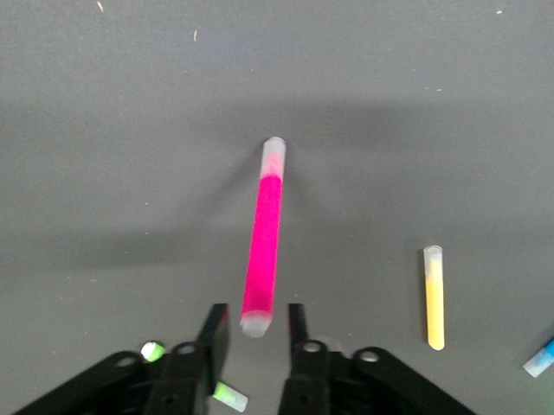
If image x increased to the left instead, would the x of the pink marker at pixel x=256, y=316 minus the x of the blue marker at pixel x=537, y=359 be negative or positive?
A) positive
B) negative
A) positive
Where should a text box go to avoid covering the blue marker at pixel x=537, y=359, right or left?
A) right
B) left
B) left
